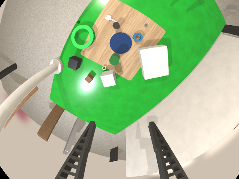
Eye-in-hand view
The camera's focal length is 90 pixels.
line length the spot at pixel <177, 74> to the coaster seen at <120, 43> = 34.4cm
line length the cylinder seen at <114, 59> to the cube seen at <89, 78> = 17.1cm
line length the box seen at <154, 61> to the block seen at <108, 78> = 20.8cm
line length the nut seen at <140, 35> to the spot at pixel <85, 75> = 32.7cm
